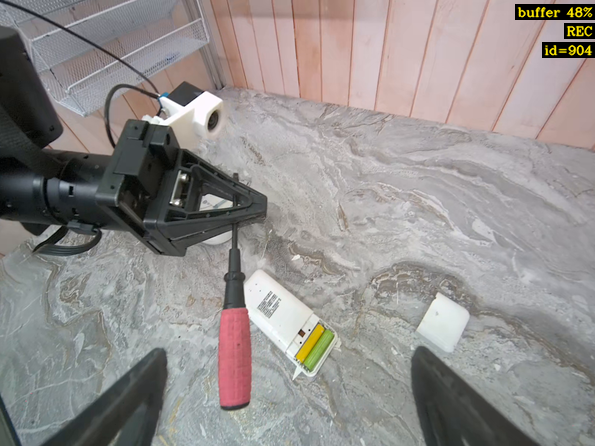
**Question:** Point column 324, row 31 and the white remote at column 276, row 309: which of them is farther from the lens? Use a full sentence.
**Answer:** Depth comparison of point column 324, row 31 and the white remote at column 276, row 309: the farther is point column 324, row 31.

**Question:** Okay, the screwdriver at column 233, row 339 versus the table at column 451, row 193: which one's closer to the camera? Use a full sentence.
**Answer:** Comparing the screwdriver at column 233, row 339 with the table at column 451, row 193, the nearer to the camera is the screwdriver.

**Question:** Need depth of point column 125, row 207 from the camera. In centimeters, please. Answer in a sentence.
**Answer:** The distance from the camera to point column 125, row 207 comes out to 16.0 cm.

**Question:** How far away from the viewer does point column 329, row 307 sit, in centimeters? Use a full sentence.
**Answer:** The distance between the lens and point column 329, row 307 is 31.2 cm.

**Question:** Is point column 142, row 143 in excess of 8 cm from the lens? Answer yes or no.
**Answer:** Yes

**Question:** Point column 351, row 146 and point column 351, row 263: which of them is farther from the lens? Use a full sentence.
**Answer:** From the camera's viewpoint, the farther of point column 351, row 146 and point column 351, row 263 is point column 351, row 146.

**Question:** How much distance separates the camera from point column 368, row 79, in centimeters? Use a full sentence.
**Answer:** The range from the camera to point column 368, row 79 is 53.9 cm.

